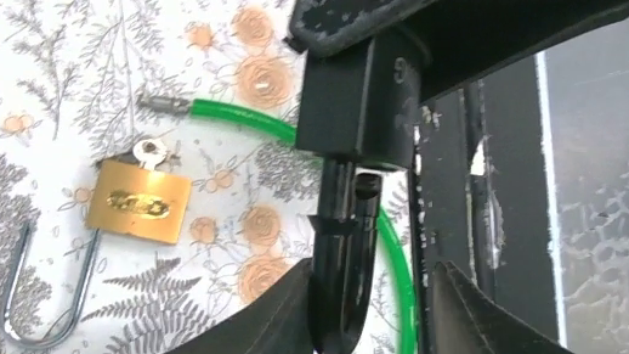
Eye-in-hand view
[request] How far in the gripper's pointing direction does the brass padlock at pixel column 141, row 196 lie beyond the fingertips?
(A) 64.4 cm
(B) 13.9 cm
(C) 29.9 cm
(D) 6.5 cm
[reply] B
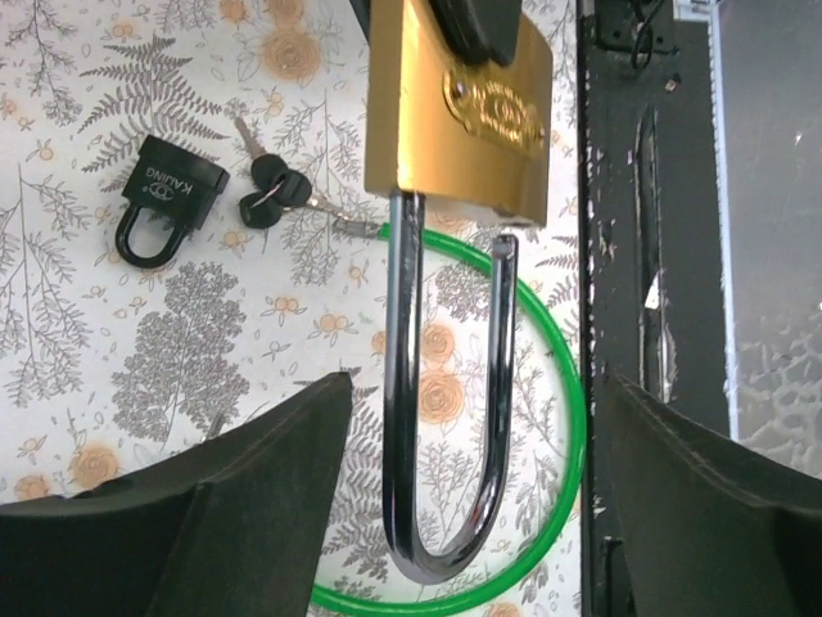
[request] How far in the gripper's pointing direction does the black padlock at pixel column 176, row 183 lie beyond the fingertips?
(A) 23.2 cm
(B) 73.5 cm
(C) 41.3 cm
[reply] A
